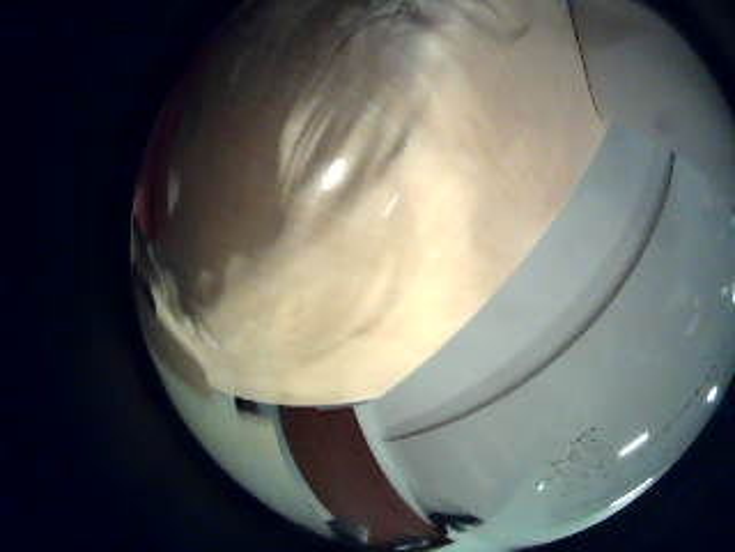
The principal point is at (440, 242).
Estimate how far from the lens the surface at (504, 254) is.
Approx. 15.0 centimeters
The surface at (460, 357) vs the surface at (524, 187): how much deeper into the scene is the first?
Approx. 54.2 centimeters
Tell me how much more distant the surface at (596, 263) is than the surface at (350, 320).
Approx. 32.1 centimeters
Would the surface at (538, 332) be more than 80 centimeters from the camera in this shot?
No
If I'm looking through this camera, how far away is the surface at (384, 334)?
Approx. 13.0 centimeters
